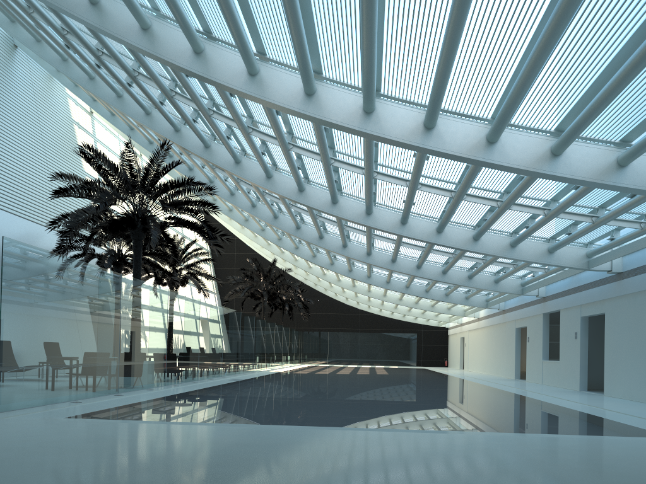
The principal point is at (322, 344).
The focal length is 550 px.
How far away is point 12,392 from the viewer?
8.50m

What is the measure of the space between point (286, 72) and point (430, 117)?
2.40 metres

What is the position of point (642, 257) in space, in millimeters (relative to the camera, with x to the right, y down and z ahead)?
(7493, -2038, 12898)

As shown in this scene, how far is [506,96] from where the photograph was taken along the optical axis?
24.9 ft

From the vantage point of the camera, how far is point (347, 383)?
18.9m

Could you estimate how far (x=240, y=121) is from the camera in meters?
11.2

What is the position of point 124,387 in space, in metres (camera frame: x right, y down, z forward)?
(-4.48, 0.99, 12.41)

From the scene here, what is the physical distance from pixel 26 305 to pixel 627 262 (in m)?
13.3

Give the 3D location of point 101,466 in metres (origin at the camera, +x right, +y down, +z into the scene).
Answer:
(-1.89, 1.04, 4.68)

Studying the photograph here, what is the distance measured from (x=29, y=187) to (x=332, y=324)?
27.7 m

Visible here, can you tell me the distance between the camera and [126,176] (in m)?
13.8

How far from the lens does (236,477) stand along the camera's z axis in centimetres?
439

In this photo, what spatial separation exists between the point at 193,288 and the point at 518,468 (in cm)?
3644

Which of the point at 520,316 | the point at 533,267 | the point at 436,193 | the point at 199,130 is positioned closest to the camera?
the point at 436,193

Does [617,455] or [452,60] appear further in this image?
[452,60]

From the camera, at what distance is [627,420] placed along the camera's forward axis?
9.31 meters

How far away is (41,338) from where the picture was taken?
923 centimetres

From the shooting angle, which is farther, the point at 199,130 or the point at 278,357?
the point at 278,357

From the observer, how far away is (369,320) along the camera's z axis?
4532 centimetres

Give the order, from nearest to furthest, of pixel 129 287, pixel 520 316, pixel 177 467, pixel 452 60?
1. pixel 177 467
2. pixel 452 60
3. pixel 129 287
4. pixel 520 316

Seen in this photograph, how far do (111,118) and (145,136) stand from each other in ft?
6.82

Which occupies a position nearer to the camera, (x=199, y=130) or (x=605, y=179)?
(x=605, y=179)

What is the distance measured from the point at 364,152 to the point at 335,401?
5127 mm
